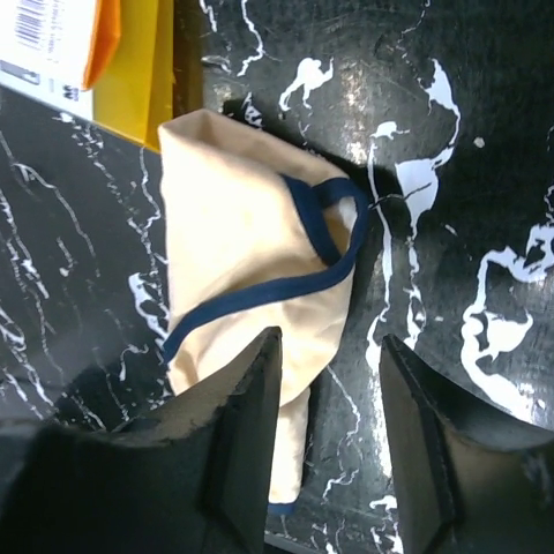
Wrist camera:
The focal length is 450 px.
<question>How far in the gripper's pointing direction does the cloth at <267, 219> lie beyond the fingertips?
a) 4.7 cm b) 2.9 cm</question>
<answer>b</answer>
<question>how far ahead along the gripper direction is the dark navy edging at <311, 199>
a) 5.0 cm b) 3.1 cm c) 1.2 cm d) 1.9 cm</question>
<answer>b</answer>
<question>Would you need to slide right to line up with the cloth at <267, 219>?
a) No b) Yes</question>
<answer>a</answer>
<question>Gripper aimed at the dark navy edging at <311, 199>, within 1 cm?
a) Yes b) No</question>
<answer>b</answer>
